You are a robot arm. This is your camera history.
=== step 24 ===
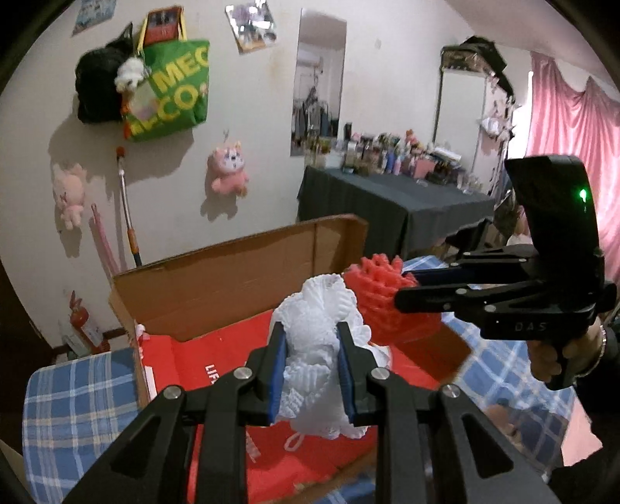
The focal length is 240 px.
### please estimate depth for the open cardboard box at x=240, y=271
30.6 cm.

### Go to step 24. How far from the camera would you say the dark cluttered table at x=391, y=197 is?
83.3 cm.

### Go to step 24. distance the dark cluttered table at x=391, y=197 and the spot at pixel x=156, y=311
83.2 cm.

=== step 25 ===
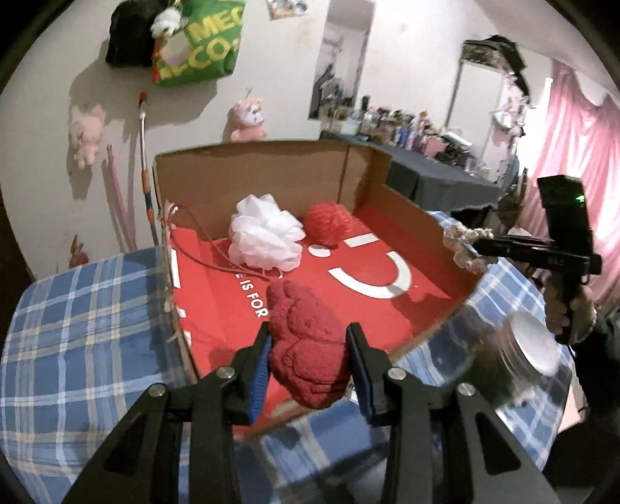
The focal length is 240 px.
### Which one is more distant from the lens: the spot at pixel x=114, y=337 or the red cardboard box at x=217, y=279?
The red cardboard box at x=217, y=279.

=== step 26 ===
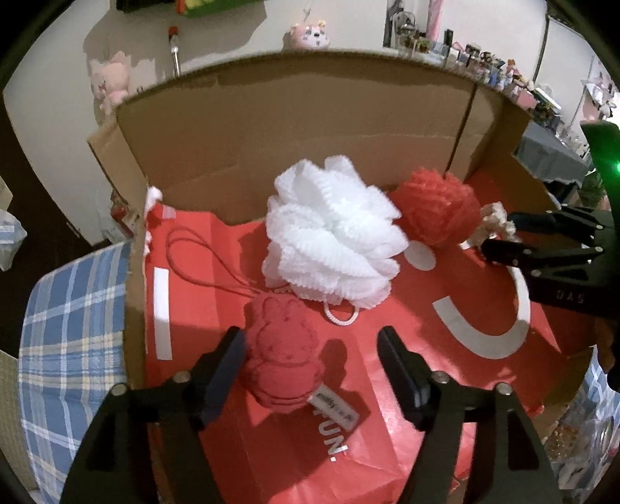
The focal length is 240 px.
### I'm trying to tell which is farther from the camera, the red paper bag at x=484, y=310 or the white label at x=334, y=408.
The red paper bag.

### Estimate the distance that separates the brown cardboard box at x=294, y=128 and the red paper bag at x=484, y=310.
20.9 cm.

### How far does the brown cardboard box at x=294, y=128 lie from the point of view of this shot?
14.3 cm.

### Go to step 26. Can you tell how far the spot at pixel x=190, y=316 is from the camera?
13.1 cm.

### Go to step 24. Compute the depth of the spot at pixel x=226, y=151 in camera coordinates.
88.5 cm.

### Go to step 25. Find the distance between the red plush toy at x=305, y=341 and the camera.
9.8 cm.

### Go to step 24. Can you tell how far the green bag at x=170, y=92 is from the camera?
52.2 cm.

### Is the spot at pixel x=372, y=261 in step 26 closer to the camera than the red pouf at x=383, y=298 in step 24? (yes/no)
Yes.

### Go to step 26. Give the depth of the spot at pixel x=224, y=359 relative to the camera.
8.8 cm.

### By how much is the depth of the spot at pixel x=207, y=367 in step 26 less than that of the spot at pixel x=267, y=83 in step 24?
75.5 cm.

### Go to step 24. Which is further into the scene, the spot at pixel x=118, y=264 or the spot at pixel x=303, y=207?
The spot at pixel x=303, y=207.

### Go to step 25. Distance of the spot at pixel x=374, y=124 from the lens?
105.8 cm.

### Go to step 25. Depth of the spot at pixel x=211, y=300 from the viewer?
22.2 cm.

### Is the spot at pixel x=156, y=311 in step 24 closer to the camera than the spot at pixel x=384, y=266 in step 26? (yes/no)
No.

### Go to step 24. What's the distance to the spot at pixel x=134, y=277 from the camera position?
21.8 cm.

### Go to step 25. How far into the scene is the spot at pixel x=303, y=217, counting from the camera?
38.8 cm.

